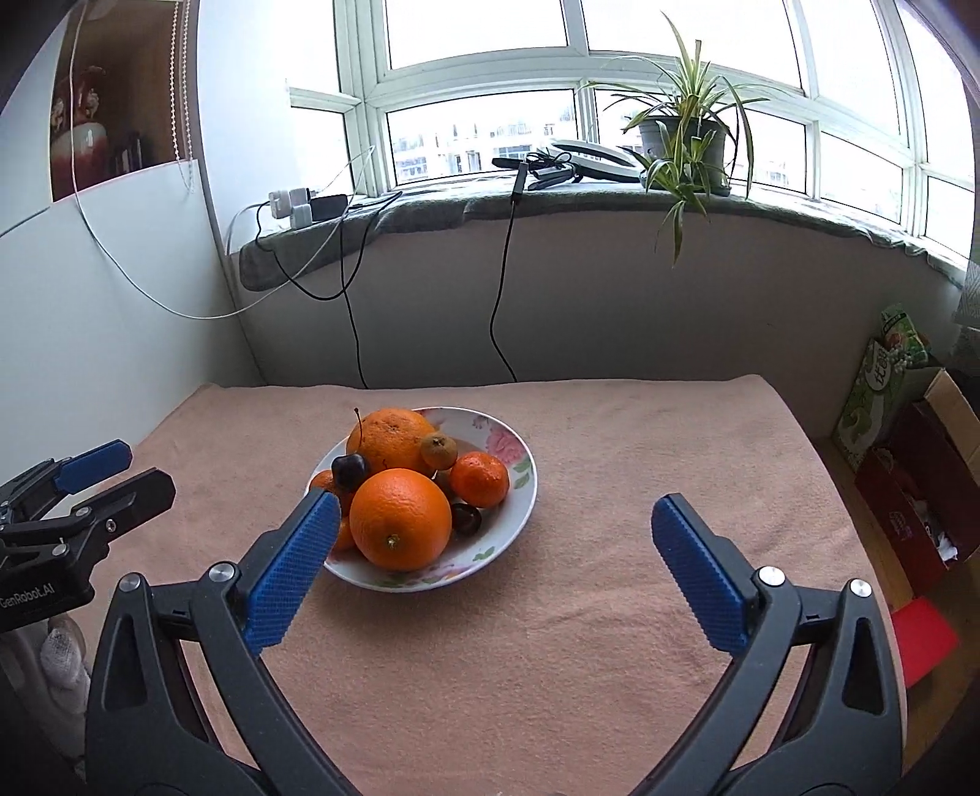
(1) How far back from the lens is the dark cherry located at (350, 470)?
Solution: 23.1 centimetres.
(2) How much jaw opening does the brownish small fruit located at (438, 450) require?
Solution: Just about 2.6 centimetres.
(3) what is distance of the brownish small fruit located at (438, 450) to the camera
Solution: Estimated at 25.3 centimetres.
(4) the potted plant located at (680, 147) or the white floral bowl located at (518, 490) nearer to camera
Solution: The closer one is the white floral bowl.
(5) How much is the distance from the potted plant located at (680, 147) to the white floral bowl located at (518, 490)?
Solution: Straight line: 39.3 centimetres.
